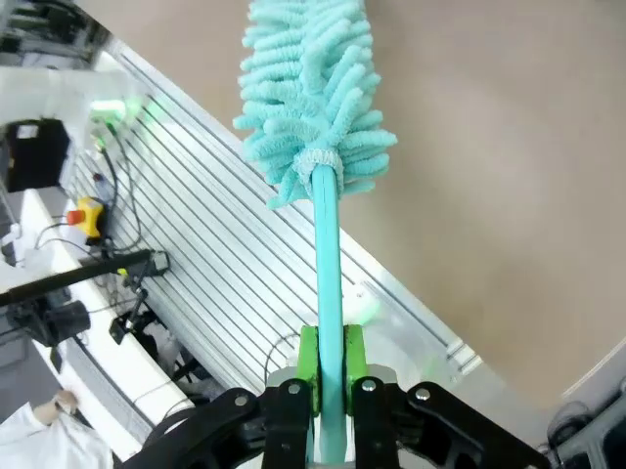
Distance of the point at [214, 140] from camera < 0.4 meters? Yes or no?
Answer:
no
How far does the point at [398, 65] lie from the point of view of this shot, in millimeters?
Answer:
Roughly 332 millimeters.
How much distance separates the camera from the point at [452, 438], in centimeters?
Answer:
The point at [452, 438] sits about 8.1 centimeters away.
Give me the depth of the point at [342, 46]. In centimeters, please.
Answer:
It's 14.3 centimeters away.
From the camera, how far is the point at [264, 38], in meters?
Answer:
Around 0.153 meters.
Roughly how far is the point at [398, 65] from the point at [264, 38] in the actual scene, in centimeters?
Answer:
23.2 centimeters
